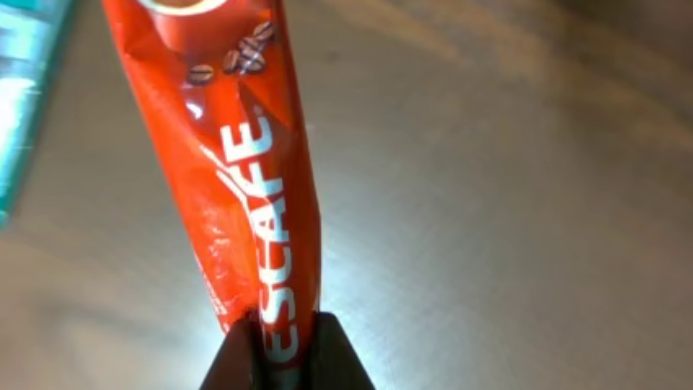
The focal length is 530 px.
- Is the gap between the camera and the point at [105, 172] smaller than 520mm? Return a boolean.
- true
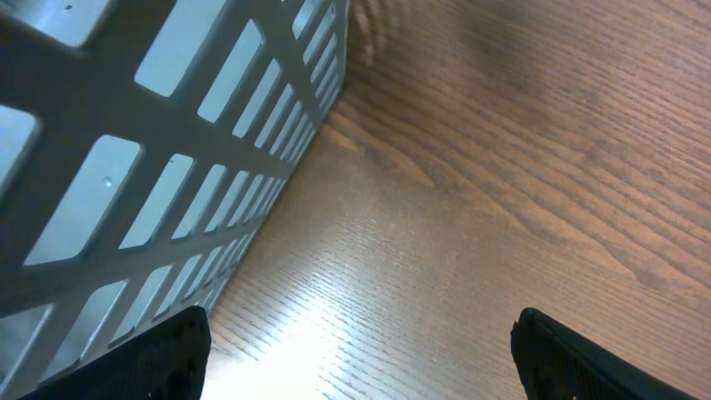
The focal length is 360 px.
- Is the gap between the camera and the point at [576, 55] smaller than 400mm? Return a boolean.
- true
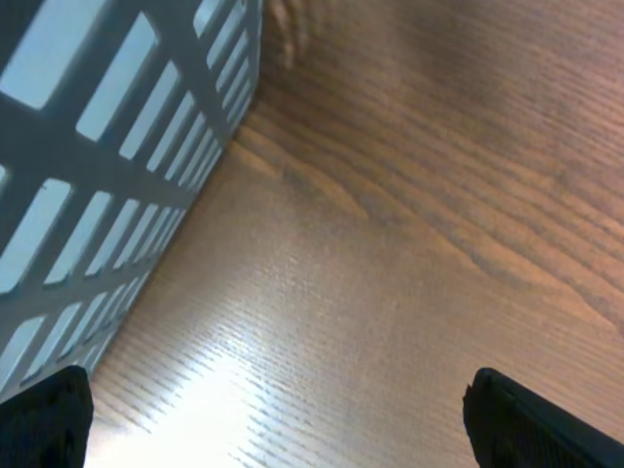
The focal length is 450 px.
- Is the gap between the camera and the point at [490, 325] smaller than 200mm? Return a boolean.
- false
